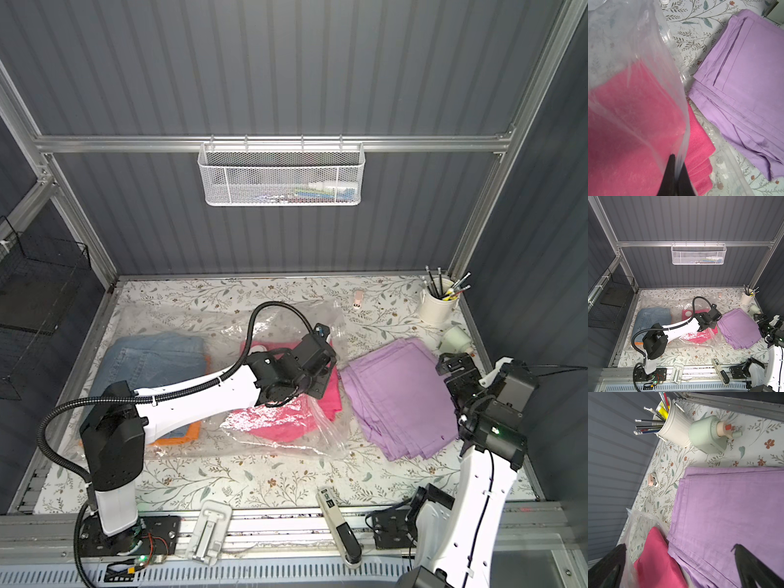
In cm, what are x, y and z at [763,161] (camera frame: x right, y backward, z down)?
(13.5, -20.9, 10.4)

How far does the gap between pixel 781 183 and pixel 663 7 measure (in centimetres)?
45.0

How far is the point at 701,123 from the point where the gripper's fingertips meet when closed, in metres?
0.14

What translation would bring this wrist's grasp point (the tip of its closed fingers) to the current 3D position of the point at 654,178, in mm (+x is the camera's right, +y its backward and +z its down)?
(-42, -79, 72)

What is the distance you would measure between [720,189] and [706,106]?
0.15 metres

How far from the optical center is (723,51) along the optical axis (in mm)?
238

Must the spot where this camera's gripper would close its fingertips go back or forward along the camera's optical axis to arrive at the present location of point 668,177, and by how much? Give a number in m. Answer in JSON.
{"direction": "back", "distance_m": 0.026}

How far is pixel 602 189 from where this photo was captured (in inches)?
6.21

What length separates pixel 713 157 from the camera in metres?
0.22

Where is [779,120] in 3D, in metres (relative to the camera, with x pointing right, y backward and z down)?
(0.174, -0.226, 0.040)

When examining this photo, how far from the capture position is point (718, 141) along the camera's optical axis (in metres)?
0.23

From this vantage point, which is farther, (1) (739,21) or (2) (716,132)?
(1) (739,21)

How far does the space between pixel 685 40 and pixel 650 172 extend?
27.1 cm

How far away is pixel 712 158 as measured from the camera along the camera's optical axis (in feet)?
0.72

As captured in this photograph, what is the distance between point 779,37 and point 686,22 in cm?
21.7

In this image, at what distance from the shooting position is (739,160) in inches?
8.96

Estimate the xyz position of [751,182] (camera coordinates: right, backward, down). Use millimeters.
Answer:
(123, -223, 150)

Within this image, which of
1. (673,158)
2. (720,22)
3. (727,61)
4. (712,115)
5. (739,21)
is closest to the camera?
(673,158)

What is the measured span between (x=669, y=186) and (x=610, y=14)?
365 mm

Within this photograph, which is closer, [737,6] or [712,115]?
[712,115]

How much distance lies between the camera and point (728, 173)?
0.22 meters

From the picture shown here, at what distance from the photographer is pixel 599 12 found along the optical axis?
256mm

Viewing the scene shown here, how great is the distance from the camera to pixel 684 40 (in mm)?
272

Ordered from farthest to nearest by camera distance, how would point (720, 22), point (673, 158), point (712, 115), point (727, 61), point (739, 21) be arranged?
point (720, 22), point (739, 21), point (727, 61), point (712, 115), point (673, 158)

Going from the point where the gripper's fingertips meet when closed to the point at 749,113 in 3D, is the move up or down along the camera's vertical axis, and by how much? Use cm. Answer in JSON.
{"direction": "up", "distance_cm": 2.2}

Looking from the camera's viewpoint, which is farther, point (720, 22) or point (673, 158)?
point (720, 22)
